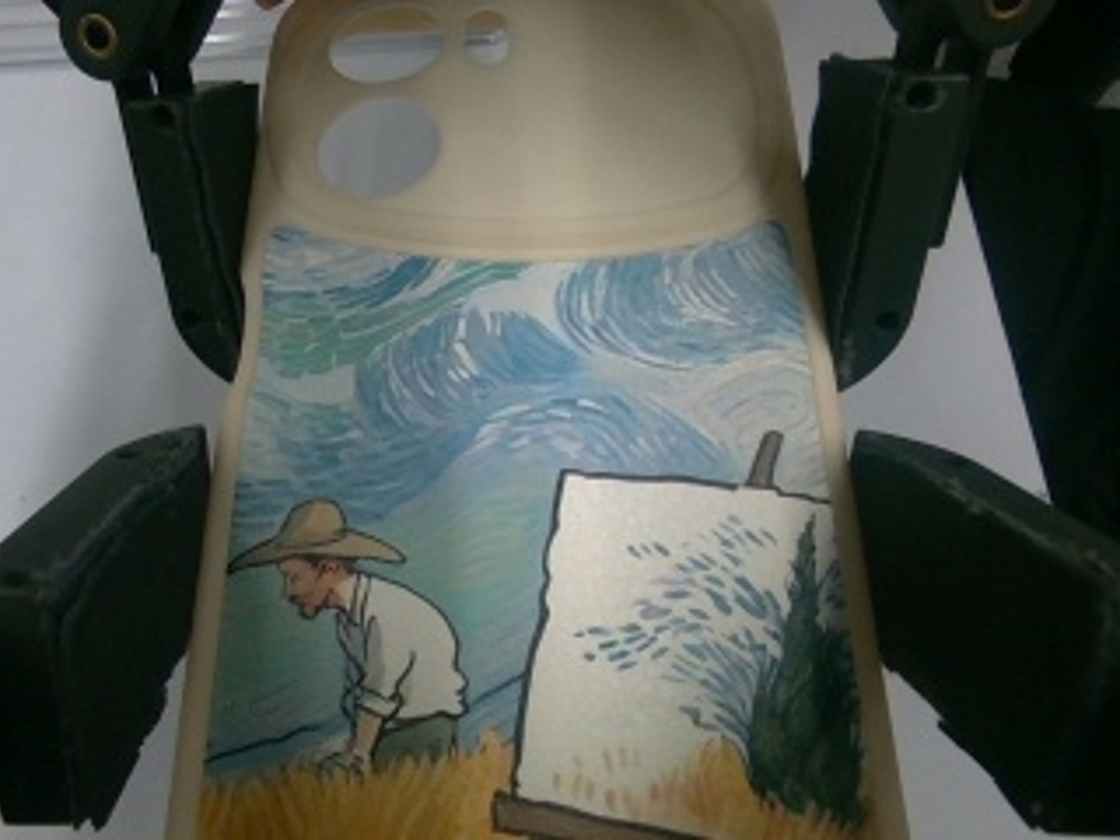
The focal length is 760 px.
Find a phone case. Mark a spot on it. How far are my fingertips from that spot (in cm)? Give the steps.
Where the fingertips would meet: pixel (523, 470), depth ≈ 11.4 cm
Phone case: pixel (533, 642), depth ≈ 7.9 cm
Forward = object depth - fingertip depth = 7.9 - 11.4 = -3.5 cm
Right of the fingertips ≈ -0.2 cm
Down from the fingertips ≈ 1.6 cm
Distance = √(forward² + right² + down²) = √((-3.5)² + (-0.2)² + 1.6²) = 3.9 cm
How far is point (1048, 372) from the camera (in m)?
0.285
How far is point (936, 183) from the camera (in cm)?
9.2
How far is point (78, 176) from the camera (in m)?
0.237
